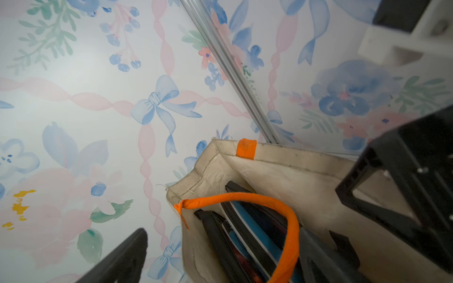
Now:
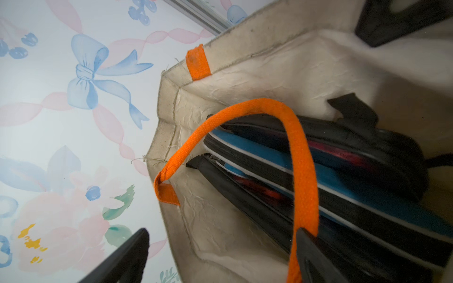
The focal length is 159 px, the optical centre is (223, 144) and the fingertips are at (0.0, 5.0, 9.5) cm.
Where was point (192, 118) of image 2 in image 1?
[216, 177]
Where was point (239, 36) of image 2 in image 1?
[286, 152]
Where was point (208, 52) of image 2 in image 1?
[259, 147]
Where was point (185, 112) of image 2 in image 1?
[213, 170]
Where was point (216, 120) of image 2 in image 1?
[241, 196]
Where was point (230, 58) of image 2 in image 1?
[273, 159]
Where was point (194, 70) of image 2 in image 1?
[241, 151]
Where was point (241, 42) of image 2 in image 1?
[285, 155]
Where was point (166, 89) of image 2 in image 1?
[210, 149]
